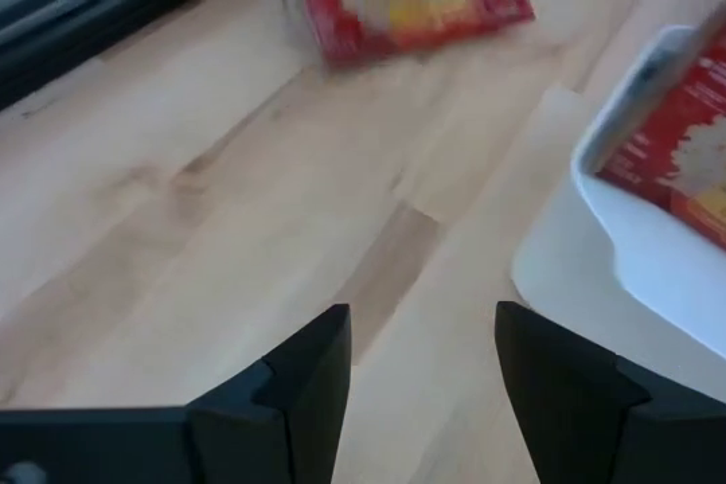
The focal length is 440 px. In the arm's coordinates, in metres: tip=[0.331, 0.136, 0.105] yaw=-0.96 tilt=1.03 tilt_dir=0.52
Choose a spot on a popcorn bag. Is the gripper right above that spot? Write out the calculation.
Popcorn bag: at (711, 156)
Spot straight below the gripper: (368, 442)
Gap right in the image ≈ 0.174 m
Gap up in the image ≈ 0.130 m
Image right, in the arm's axes = (cos(yaw), sin(yaw)) = (cos(-0.96), sin(-0.96)) = (0.574, -0.819)
Image up, in the arm's axes = (-sin(yaw), cos(yaw)) = (0.819, 0.574)
Move = gap right * image right + gap up * image up = 0.174 * (0.574, -0.819) + 0.130 * (0.819, 0.574) = (0.206, -0.068) m
Goal = tip + move = (0.331, 0.136) + (0.206, -0.068) = (0.537, 0.068) m
Length of the move = sqrt(0.206^2 + (-0.068)^2) = 0.217 m
Lined up (within 0.02 m)? 0.217 >= 0.02, so no
